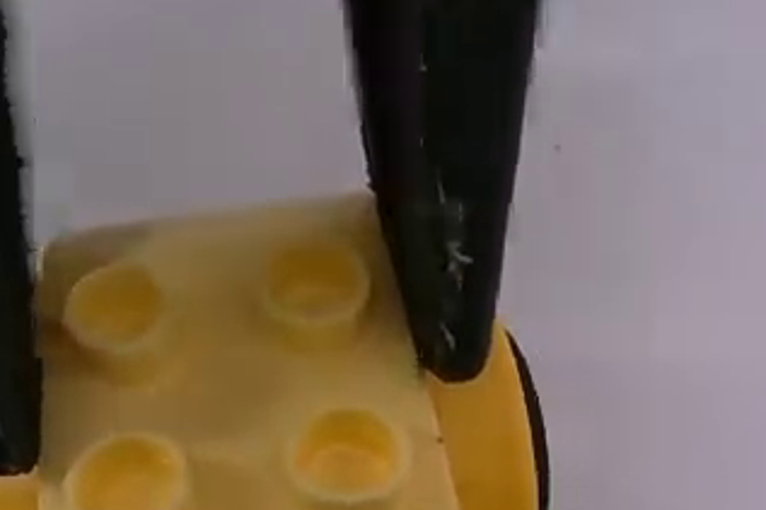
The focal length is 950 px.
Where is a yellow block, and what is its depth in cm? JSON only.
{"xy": [252, 508], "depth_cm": 7.5}
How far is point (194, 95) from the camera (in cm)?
16.4
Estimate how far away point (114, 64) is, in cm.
16.9
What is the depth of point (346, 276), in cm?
8.6
